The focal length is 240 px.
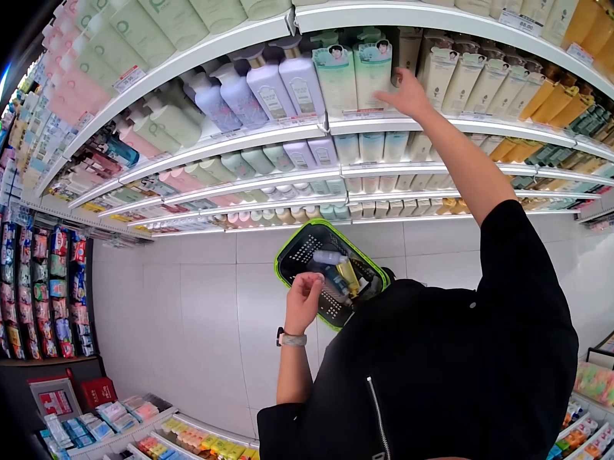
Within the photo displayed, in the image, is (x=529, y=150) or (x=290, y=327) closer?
(x=290, y=327)

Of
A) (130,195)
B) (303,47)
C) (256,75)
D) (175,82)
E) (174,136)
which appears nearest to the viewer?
(303,47)

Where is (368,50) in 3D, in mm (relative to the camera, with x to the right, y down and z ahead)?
(105, -340, 339)

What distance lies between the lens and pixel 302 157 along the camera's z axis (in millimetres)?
759

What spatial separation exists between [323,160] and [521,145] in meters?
0.724

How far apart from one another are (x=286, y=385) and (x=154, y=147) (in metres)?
0.761

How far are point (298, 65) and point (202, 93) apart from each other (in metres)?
0.246

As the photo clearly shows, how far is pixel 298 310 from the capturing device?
478mm

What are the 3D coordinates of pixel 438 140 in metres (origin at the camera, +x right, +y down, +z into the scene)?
(0.231, -0.163, 0.353)

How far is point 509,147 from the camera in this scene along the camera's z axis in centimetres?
54.4

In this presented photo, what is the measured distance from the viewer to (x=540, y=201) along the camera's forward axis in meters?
0.909

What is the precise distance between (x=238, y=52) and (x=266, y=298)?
1.580 m

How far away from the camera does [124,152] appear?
0.636 metres

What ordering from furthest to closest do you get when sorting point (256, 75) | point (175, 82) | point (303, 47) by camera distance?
1. point (175, 82)
2. point (256, 75)
3. point (303, 47)

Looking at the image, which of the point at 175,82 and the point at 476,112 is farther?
the point at 175,82

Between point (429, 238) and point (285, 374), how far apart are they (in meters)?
1.171

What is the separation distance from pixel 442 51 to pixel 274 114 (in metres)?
0.412

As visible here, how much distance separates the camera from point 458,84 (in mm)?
372

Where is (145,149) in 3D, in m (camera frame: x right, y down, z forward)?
(-0.532, -0.259, 0.605)

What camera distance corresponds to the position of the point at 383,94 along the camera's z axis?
415 mm

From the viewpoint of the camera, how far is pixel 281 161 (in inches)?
30.56

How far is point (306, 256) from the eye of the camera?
1.356m

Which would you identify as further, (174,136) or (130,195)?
(130,195)
